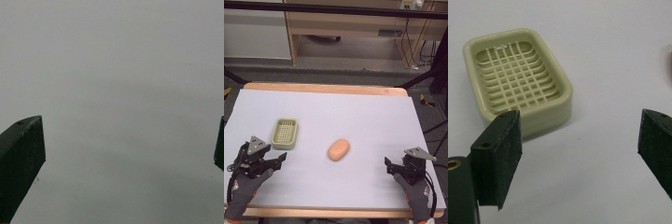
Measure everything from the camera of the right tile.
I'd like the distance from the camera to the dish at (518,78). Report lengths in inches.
8

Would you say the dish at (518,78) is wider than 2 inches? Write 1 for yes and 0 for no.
1

